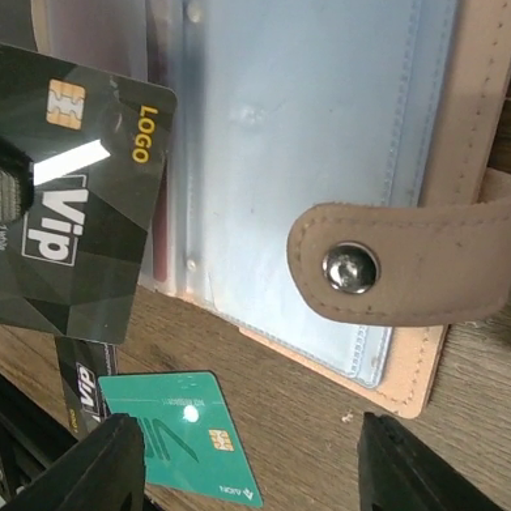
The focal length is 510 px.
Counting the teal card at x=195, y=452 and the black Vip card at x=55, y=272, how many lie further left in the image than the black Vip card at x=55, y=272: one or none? none
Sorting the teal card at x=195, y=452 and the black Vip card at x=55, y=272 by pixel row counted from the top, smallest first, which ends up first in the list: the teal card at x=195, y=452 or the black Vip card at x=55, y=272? the black Vip card
